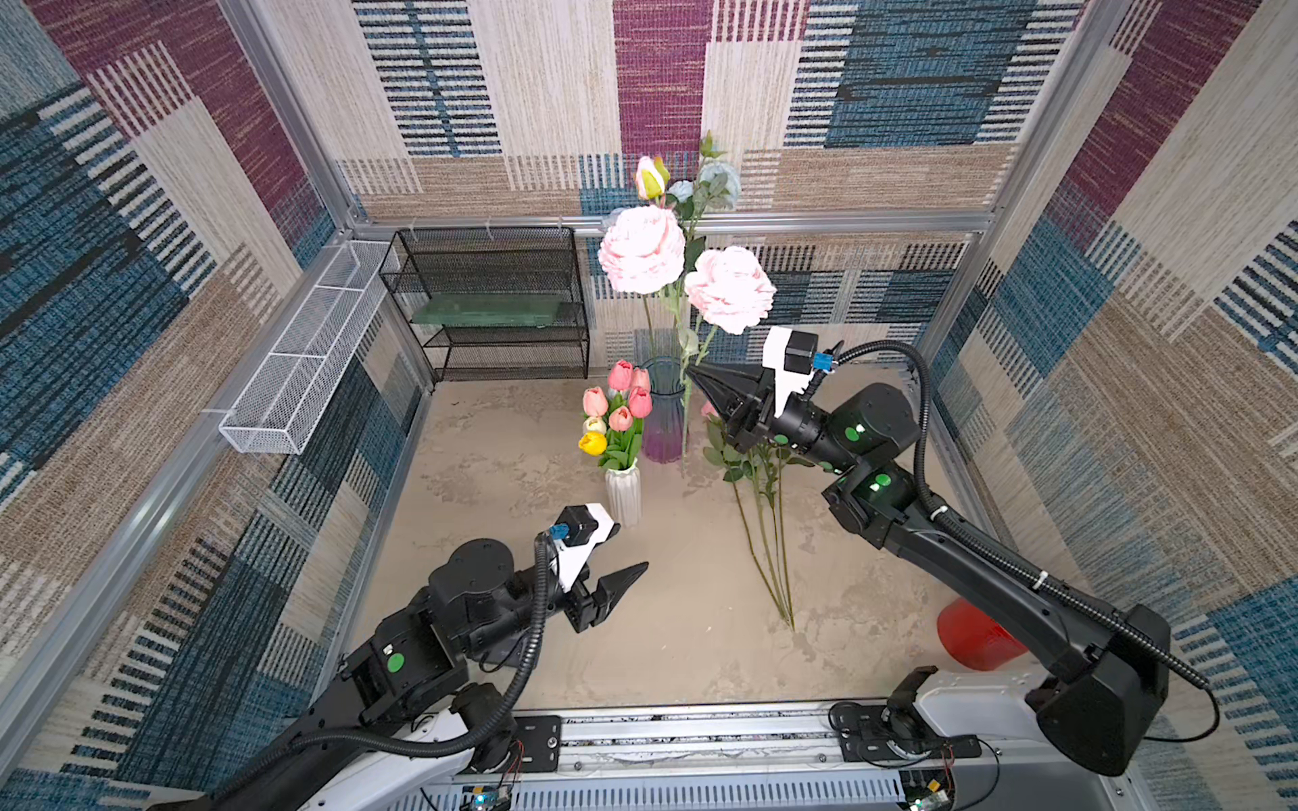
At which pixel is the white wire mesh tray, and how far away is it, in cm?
(290, 395), 73.1 cm
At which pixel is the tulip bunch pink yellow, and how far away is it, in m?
(614, 419), 0.733 m
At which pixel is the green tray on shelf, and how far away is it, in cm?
(462, 309), 99.4 cm
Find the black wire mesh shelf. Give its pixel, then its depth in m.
(485, 303), 1.103 m
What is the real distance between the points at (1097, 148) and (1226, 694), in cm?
74.3
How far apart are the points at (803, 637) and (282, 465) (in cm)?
87.1
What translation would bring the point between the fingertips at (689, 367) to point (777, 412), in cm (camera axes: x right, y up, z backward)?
8.8, -5.0, 4.0
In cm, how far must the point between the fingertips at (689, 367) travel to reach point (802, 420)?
13.4
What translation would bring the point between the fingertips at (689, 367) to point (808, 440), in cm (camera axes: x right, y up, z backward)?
12.8, -8.0, 1.4
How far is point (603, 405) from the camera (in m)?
0.75
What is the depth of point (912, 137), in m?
0.86
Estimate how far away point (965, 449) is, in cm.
110.9
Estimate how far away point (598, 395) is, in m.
0.74
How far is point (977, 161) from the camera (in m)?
0.90
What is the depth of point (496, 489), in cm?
104.9
